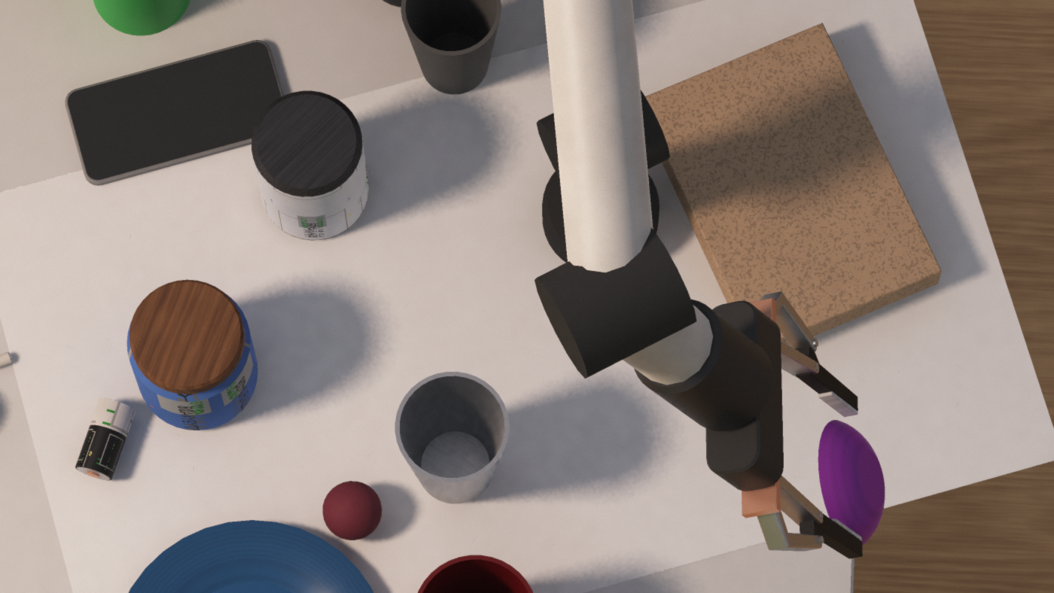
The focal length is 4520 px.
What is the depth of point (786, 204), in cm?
306.8
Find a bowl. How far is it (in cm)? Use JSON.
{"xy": [851, 478], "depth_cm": 264.1}
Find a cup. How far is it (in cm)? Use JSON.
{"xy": [452, 434], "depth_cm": 305.4}
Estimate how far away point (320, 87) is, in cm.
312.6
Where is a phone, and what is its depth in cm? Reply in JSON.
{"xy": [172, 112], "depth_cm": 311.3}
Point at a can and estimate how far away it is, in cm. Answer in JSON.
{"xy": [310, 165], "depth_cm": 299.5}
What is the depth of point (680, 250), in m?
3.093
